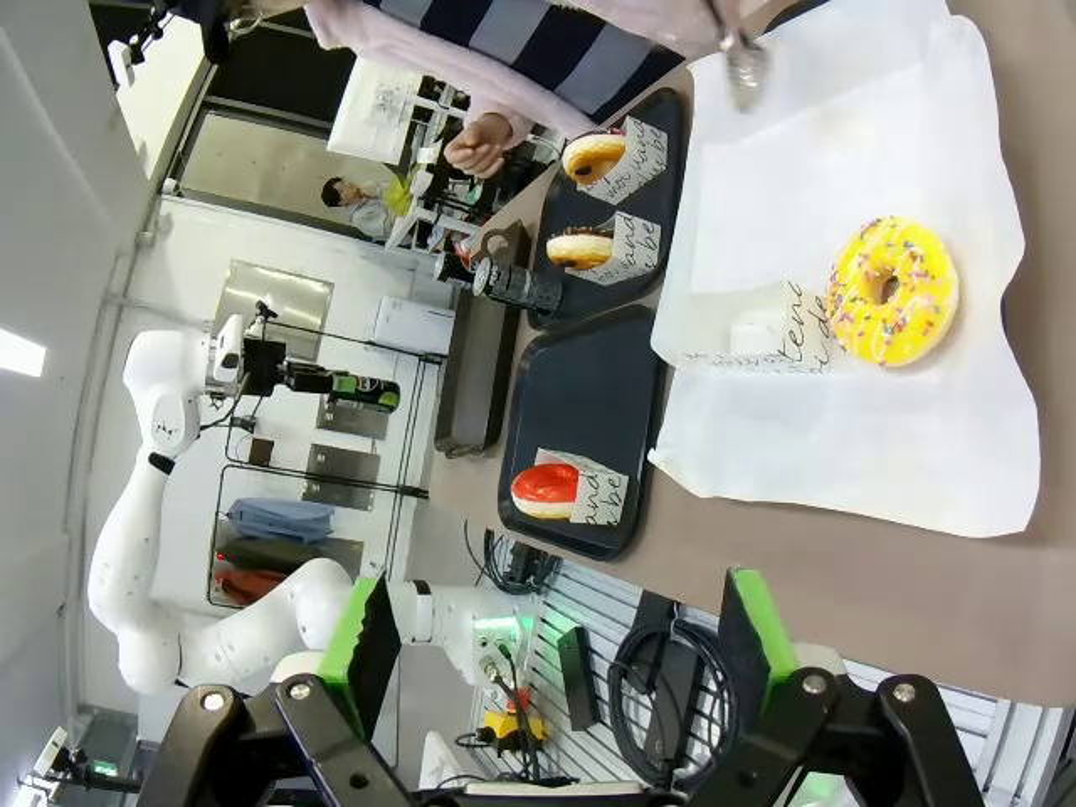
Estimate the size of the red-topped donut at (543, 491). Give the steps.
True span ≈ 5.6 cm
Edges: (545, 464), (545, 518)
Apparent span = 518 - 464 = 54 px
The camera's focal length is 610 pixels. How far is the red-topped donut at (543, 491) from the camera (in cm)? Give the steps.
Depth = focal length * true span / apparent span = 610 * 5.6 / 54 = 63.3 cm
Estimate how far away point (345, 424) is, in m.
4.139
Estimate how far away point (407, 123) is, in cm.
268.7
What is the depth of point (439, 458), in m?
1.178
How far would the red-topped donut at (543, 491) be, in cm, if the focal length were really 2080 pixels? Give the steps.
Depth = focal length * true span / apparent span = 2080 * 5.6 / 54 = 215.7 cm
